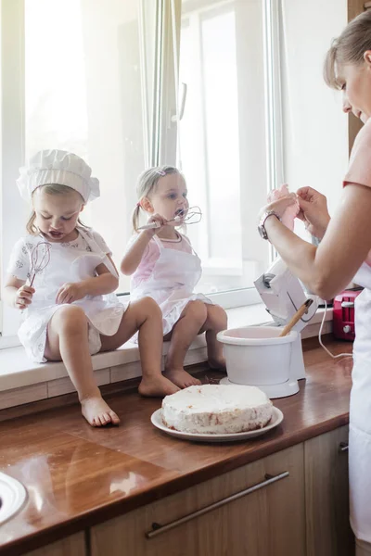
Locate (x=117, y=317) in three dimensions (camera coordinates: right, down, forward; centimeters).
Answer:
(-18, 10, 174)

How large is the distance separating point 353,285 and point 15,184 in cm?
140

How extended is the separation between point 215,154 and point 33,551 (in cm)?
195

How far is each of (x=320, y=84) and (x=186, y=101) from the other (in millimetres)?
598

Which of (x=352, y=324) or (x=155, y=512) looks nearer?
(x=155, y=512)

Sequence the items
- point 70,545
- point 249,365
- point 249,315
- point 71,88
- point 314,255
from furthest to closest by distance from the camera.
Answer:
point 249,315 > point 71,88 > point 249,365 > point 314,255 > point 70,545

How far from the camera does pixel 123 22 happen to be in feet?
7.16

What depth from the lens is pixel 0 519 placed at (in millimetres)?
1015

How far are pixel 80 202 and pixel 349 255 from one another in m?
0.80

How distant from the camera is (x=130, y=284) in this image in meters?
2.12

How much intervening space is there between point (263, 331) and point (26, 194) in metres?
0.75

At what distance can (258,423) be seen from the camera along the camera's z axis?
1393 mm

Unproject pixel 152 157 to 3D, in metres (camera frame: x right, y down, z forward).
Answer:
(-0.11, -0.41, 2.29)

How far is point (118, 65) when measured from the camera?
2.18 meters

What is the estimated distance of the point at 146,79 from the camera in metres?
2.25

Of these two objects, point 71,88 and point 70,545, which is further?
point 71,88

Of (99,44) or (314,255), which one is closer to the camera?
(314,255)

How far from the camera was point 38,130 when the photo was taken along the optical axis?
1.97 m

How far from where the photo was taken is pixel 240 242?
2.79 m

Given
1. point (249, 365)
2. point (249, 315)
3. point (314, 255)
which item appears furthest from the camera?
point (249, 315)

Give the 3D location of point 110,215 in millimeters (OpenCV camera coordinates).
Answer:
(-250, -210, 2227)

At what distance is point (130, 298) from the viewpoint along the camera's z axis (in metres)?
2.04

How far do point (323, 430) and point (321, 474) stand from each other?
4.1 inches
